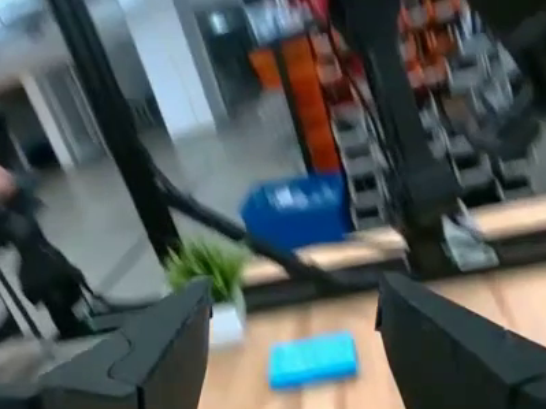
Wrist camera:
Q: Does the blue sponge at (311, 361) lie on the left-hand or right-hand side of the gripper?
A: Right.
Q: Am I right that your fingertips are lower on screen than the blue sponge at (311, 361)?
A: No.
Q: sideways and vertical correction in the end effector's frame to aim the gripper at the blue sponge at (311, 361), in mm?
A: Right: 63 millimeters, then down: 289 millimeters.
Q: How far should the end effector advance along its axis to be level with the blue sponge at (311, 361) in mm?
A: 331 millimeters.
